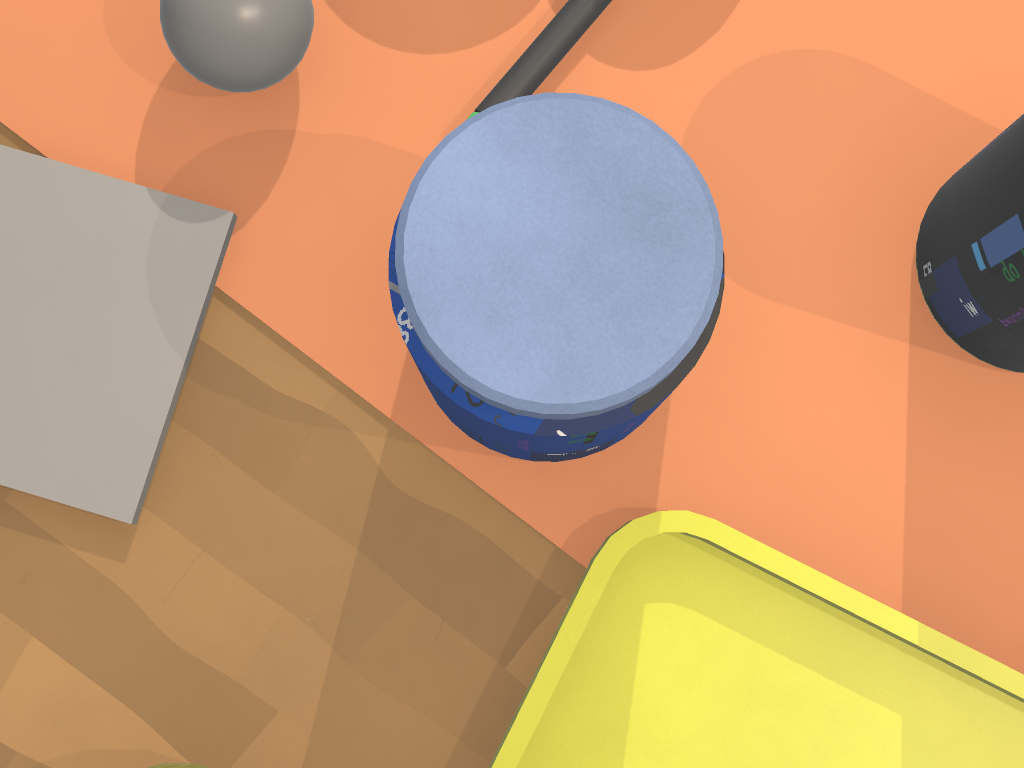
If I'm looking through this camera, how far away is the jar @ (556, 273), in cm? Digits only. 29.3
Determine the distance from the jar @ (556, 273) to the spot at pixel (896, 630). (Unit: cm) Digits only. 15.5
How far would I have to move to get from the spot at pixel (659, 340) to the spot at pixel (215, 49) in a straight line, in cm? Digits only. 16.2
